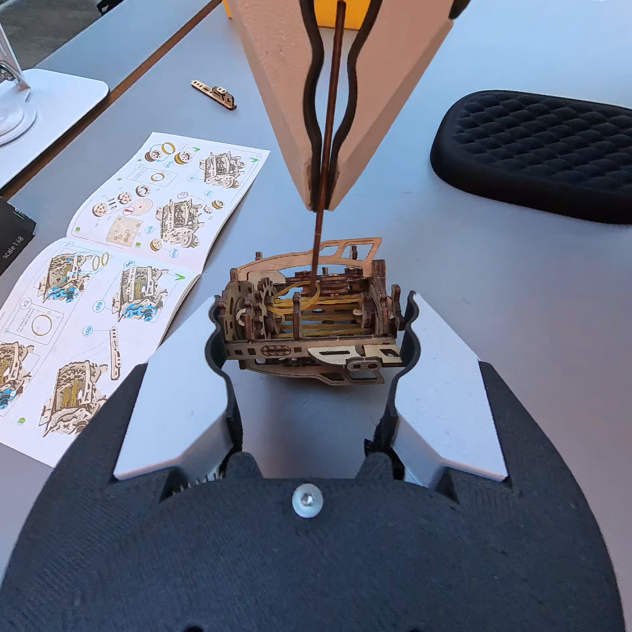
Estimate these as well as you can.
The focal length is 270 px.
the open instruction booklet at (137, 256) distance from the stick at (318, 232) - 187 mm
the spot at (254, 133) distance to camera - 284 mm
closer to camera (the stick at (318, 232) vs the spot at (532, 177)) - the stick at (318, 232)
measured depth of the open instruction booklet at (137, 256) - 227 mm
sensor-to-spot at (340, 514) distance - 48 mm
